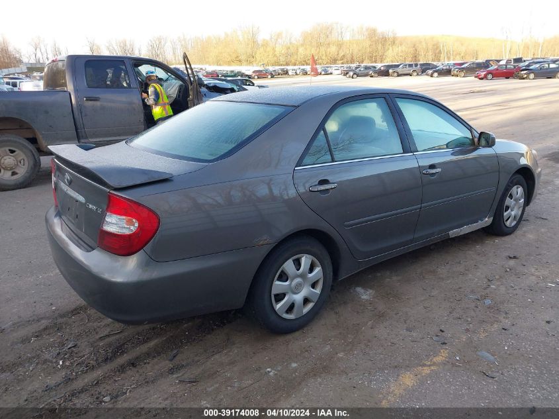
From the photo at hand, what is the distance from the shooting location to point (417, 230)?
12.6 feet

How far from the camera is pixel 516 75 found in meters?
41.9

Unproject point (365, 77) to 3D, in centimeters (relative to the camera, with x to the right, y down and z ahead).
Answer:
(1062, -1633, 5594)

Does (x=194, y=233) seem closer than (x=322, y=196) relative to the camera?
Yes

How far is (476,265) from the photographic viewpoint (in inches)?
166

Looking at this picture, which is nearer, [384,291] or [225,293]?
[225,293]

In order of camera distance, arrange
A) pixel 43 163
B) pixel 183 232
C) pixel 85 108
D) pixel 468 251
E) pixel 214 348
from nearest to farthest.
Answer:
pixel 183 232 → pixel 214 348 → pixel 468 251 → pixel 85 108 → pixel 43 163

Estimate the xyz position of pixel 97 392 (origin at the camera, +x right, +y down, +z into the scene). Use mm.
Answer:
(-1034, 1042, 2576)

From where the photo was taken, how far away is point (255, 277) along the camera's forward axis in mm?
2906

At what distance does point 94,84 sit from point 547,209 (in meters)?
6.96

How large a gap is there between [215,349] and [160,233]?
97 cm

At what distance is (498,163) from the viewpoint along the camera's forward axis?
14.7 ft

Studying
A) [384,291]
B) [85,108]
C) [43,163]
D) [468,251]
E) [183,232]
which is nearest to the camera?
[183,232]

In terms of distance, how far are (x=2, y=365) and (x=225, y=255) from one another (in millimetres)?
1578

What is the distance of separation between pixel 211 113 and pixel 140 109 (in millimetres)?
4633

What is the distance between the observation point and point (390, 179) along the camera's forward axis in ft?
11.5

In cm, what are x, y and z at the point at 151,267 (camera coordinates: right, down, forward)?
(-70, 32, 249)

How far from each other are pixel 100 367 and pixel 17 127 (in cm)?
585

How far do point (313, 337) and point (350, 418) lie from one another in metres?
0.78

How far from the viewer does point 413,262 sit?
432cm

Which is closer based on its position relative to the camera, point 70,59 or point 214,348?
point 214,348

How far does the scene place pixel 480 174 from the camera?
168 inches

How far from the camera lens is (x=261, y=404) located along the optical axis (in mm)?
2484
